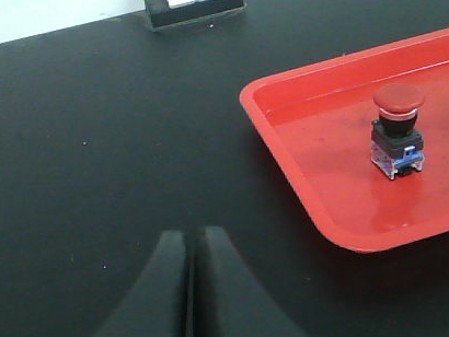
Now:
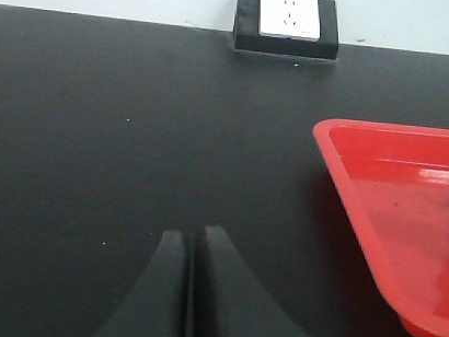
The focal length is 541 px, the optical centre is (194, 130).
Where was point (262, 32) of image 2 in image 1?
[171, 5]
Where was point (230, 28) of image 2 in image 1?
[142, 8]
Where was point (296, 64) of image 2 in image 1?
[210, 24]
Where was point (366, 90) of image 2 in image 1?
[277, 29]
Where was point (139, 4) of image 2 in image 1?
[52, 15]
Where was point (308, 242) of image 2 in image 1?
[262, 201]
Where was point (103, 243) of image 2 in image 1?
[104, 266]
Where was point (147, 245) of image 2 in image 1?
[139, 254]
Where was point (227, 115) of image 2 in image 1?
[166, 104]
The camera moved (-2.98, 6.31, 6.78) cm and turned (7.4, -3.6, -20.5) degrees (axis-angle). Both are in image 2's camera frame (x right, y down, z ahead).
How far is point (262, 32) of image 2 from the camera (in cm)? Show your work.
Match in image 1: (171, 5)
Lens distortion: small
Without the rotation = (171, 5) rotated by (-7.4, 3.6, 20.5) degrees = (237, 81)
Disparity in y = 81 - 32 = 49 px
Pixels from centre = 81 - 130 = -49 px
Depth = (focal length * move down - pixels from centre * move ahead) / disparity = (541 * 6.31 - (-49) * 6.78) / 49 = (3413.71 - (-332.22)) / 49 = 3745.93 / 49 = 76.4 cm
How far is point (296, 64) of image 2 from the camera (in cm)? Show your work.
Match in image 1: (210, 24)
Lens distortion: small
Without the rotation = (210, 24) rotated by (-7.4, 3.6, 20.5) degrees = (266, 111)
Disparity in y = 111 - 64 = 47 px
Pixels from centre = 111 - 130 = -19 px
Depth = (focal length * move down - pixels from centre * move ahead) / disparity = (541 * 6.31 - (-19) * 6.78) / 47 = (3413.71 - (-128.82)) / 47 = 3542.53 / 47 = 75.4 cm
